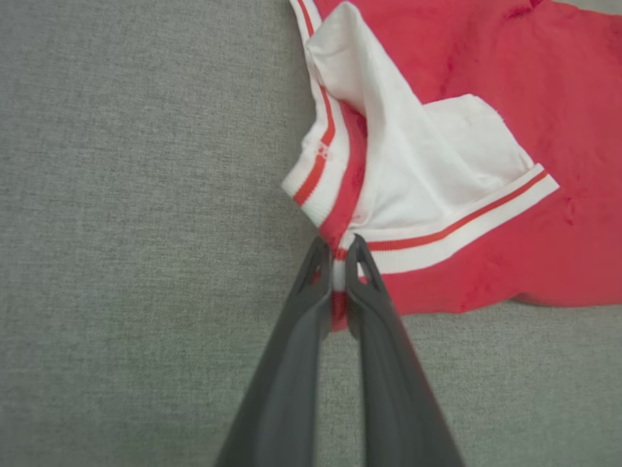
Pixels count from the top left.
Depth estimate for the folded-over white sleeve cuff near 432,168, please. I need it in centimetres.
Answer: 14.9 cm
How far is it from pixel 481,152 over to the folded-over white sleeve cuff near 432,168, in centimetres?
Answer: 3.9 cm
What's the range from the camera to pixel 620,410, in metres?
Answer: 0.171 m
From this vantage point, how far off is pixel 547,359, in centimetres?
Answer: 16.5 cm
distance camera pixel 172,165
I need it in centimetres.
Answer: 14.6 cm
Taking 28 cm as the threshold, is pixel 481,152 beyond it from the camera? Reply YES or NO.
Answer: NO
